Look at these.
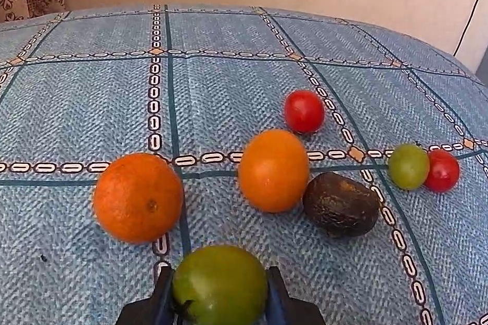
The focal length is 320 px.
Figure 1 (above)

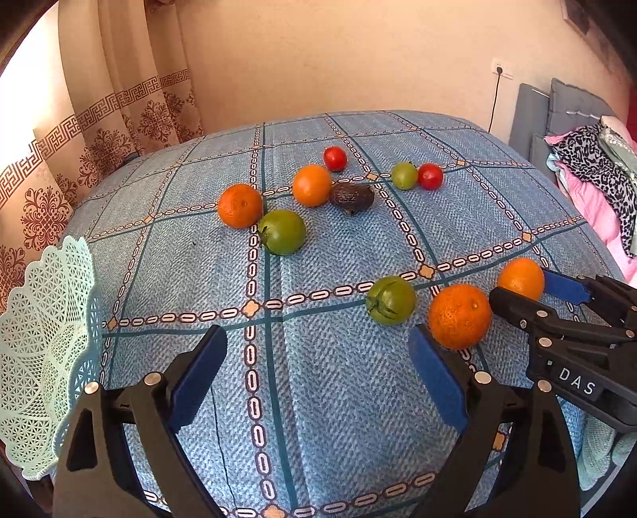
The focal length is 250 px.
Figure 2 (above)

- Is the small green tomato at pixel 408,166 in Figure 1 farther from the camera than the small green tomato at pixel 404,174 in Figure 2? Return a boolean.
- False
